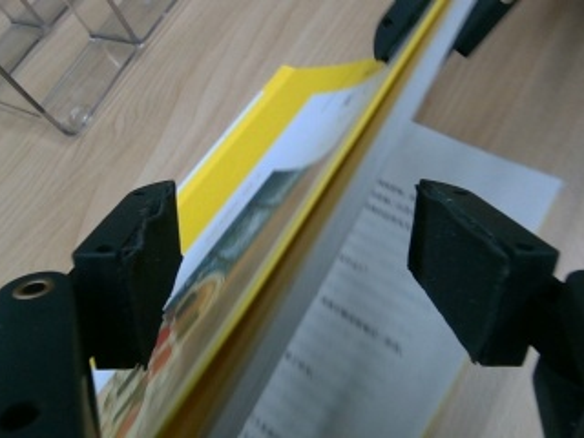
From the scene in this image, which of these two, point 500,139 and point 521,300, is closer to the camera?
point 521,300

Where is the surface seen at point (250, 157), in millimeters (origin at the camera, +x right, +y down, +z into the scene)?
(-22, -32, 206)

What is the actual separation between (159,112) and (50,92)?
93 millimetres

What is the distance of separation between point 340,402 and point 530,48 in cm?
20.0

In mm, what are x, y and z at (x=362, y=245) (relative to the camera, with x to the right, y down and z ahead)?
(31, 12, 181)

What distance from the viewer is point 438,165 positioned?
0.19 meters

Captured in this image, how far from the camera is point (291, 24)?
0.25m

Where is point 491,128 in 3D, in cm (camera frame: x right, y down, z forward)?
(9.6, -4.3, 19.5)

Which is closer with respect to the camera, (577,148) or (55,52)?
(577,148)

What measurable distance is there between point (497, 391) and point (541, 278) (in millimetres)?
96

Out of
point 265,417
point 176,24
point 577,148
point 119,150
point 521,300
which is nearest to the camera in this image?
point 521,300

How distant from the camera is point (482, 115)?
0.20 m

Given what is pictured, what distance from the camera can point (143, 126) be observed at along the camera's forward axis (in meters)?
0.24

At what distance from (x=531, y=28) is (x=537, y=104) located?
0.05 meters

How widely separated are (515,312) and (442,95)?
160 millimetres

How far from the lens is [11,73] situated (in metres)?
0.28

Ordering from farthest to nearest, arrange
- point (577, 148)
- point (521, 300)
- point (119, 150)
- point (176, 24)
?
point (176, 24) > point (119, 150) > point (577, 148) > point (521, 300)

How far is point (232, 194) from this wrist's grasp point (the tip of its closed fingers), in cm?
9.3

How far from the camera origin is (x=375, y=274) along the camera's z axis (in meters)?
0.17

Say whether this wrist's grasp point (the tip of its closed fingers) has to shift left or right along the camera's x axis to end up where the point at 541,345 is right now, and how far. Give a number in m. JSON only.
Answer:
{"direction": "right", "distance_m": 0.041}

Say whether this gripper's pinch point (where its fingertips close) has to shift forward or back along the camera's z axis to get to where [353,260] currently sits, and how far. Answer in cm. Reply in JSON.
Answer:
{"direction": "forward", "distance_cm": 6.6}

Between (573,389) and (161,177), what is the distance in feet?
0.65

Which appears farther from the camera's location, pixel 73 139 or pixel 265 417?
pixel 73 139

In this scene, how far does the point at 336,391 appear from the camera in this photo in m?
0.16

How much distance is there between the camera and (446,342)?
157 mm

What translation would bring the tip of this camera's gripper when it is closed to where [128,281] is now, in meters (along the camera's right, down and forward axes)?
(-0.034, 0.010, -0.040)

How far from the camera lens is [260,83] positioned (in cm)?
23.6
